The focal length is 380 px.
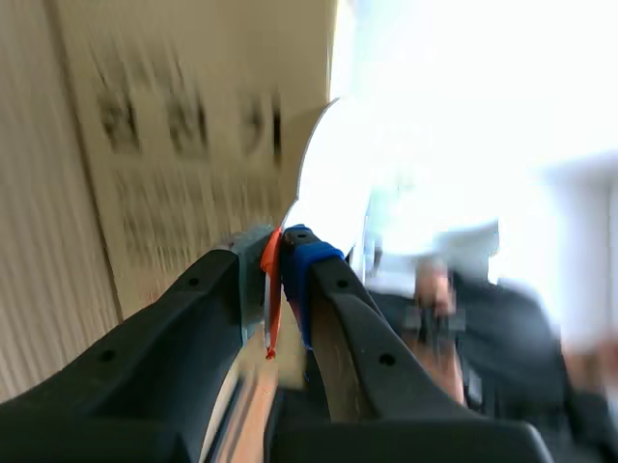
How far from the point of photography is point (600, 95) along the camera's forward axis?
5.641 feet

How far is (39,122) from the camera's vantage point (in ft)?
0.440

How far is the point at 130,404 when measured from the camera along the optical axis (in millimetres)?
57

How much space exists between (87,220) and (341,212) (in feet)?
0.364

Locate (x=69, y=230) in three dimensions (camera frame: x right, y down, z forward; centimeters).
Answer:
(-10.1, 0.0, 15.4)

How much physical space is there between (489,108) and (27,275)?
85.40 inches

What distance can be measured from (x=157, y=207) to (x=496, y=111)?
2.152 meters

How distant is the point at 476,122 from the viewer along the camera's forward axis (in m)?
2.084

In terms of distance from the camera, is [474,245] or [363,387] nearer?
[363,387]

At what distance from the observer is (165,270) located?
0.172 meters

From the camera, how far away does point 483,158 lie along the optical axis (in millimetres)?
2479

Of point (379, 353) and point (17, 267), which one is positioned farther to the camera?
point (17, 267)

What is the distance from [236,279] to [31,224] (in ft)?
0.309

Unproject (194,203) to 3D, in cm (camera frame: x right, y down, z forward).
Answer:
(-4.9, -1.1, 15.4)

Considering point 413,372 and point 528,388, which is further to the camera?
point 528,388

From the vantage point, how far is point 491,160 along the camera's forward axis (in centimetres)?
249.3

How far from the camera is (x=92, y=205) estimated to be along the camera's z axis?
164mm

